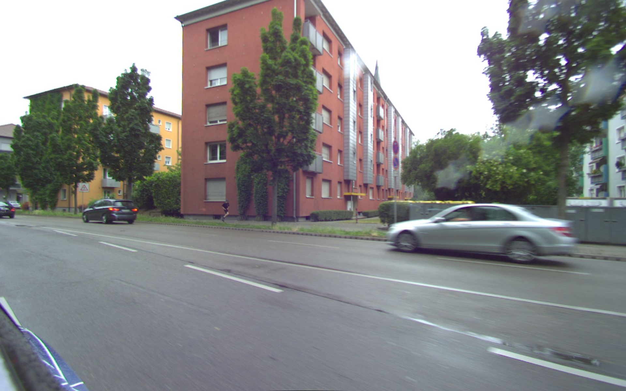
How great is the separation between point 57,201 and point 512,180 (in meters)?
49.2

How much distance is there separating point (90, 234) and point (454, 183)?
22122mm

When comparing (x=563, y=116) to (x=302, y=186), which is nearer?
(x=563, y=116)

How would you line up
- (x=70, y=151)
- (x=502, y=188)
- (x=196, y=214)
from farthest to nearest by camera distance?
(x=70, y=151) → (x=196, y=214) → (x=502, y=188)

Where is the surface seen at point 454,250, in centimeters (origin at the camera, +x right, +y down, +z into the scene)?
(386, 144, 856)

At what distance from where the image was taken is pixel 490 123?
33863 mm

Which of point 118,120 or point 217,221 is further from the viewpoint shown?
point 118,120

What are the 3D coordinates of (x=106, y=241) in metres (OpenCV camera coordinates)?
(-7.09, 1.62, 11.41)

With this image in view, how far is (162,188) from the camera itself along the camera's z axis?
26284 millimetres

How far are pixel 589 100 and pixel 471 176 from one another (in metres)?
11.2

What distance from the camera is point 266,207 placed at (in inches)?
852

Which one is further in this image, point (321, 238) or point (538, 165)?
point (538, 165)

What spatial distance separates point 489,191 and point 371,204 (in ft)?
56.9

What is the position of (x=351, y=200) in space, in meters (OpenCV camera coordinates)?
(4.11, 0.53, 30.48)

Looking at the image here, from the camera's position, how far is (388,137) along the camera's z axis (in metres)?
45.4

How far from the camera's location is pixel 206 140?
2403cm

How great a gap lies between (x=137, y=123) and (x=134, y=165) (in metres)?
4.87

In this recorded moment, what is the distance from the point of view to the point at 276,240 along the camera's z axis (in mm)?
12082

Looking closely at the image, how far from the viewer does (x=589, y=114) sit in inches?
373

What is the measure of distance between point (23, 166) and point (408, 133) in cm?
5575

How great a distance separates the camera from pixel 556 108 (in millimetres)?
9576

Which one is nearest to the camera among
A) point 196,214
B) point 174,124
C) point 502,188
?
point 502,188

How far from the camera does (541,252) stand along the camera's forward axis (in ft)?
24.2
